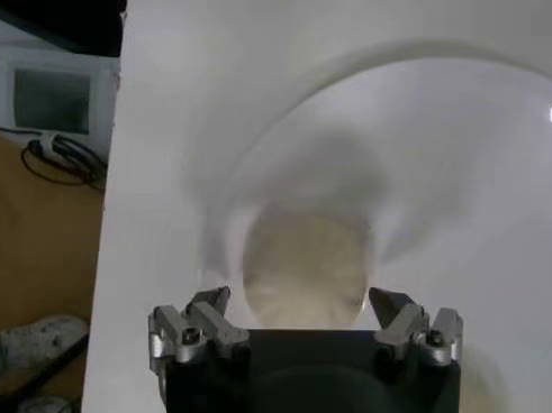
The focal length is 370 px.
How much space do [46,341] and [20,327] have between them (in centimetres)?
9.6

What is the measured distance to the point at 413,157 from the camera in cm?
25.1

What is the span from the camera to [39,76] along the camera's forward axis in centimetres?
77.3

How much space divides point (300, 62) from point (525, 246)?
0.20 m

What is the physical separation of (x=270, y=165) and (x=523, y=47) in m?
0.20

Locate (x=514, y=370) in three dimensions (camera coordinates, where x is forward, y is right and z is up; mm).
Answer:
(251, 167, -115)

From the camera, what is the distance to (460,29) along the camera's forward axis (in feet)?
0.84

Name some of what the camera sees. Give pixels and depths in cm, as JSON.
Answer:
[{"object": "baozi", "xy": [307, 268], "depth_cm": 25.1}]

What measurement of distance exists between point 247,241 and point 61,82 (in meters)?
0.73

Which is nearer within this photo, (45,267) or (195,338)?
(195,338)

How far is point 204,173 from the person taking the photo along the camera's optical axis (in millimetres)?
267

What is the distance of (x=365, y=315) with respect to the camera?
0.26 m

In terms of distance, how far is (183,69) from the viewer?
0.27 m

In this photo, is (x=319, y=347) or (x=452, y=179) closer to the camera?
(x=319, y=347)

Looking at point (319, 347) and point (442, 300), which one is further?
point (442, 300)

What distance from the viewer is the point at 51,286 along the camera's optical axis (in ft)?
3.37

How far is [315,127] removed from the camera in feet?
0.80

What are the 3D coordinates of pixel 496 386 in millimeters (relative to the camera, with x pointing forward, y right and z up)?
(252, 154, -126)
